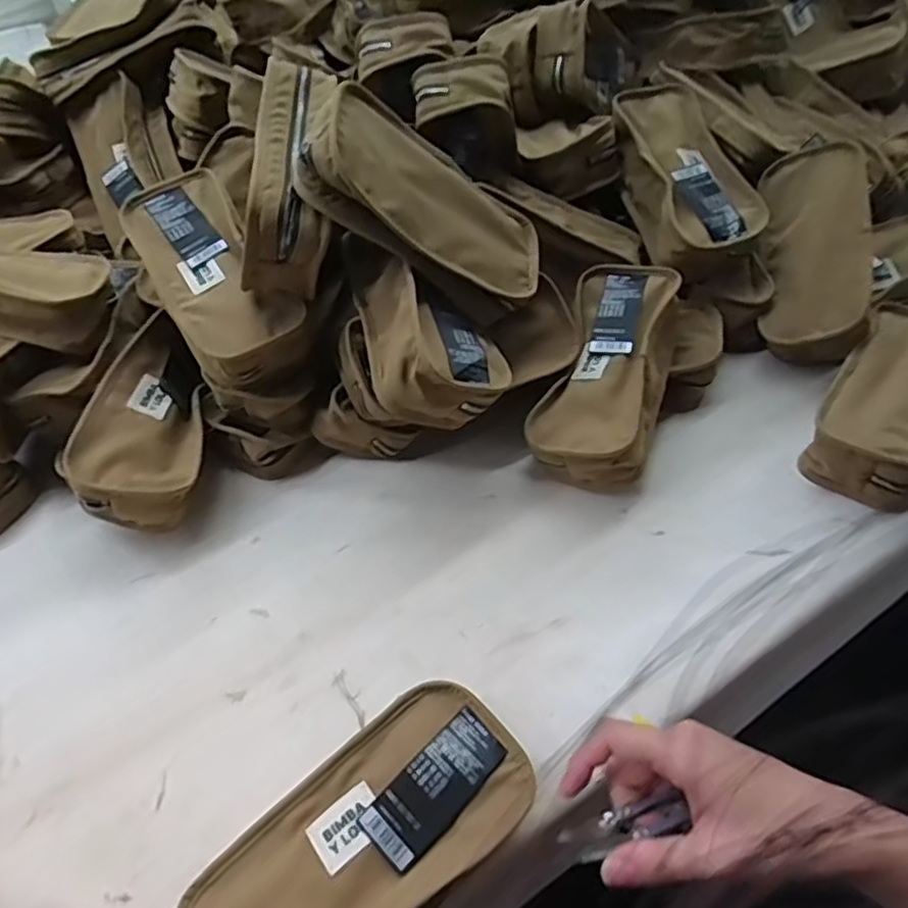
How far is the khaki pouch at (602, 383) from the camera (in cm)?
55.1
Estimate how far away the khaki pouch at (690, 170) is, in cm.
62.4
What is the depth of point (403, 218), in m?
0.462
